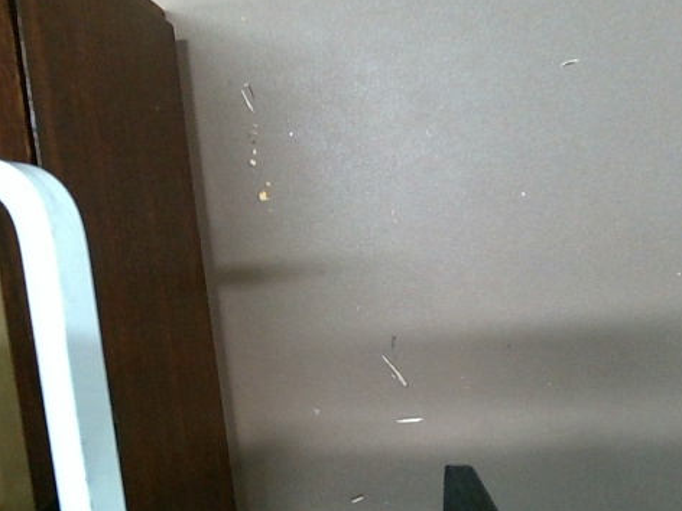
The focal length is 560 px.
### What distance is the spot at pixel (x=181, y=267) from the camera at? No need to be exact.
24cm

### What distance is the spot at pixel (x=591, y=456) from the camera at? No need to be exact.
24cm

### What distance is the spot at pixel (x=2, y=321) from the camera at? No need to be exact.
13cm

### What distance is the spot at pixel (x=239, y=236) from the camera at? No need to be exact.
26cm

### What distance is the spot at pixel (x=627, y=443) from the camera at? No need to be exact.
24cm

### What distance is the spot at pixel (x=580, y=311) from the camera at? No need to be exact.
24cm

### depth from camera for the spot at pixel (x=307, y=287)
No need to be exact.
26cm

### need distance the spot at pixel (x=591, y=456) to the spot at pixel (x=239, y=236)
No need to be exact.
18cm

